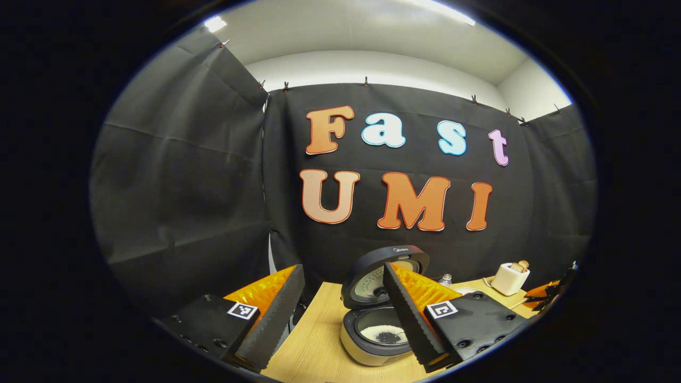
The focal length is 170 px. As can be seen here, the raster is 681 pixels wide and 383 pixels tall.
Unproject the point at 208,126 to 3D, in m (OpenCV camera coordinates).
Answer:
(-0.546, -0.316, 0.491)

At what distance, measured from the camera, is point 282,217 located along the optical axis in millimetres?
969

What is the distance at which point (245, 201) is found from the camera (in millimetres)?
773

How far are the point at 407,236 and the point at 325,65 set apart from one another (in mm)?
1377

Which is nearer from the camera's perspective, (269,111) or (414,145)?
(414,145)

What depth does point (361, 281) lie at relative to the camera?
356 mm

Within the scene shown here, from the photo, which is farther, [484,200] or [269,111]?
[269,111]

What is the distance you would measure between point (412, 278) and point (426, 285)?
17 mm

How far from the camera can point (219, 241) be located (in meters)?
0.553

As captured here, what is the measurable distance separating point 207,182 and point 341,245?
74.0cm

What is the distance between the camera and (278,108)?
94.2 cm

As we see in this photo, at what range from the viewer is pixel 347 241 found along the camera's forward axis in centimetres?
87.4

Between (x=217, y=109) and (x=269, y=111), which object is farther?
(x=269, y=111)

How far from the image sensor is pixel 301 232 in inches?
38.28

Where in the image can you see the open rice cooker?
(372, 332)

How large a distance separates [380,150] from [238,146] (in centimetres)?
73.5

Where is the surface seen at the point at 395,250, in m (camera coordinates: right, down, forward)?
(0.119, 0.139, 0.340)

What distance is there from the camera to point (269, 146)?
3.096 ft
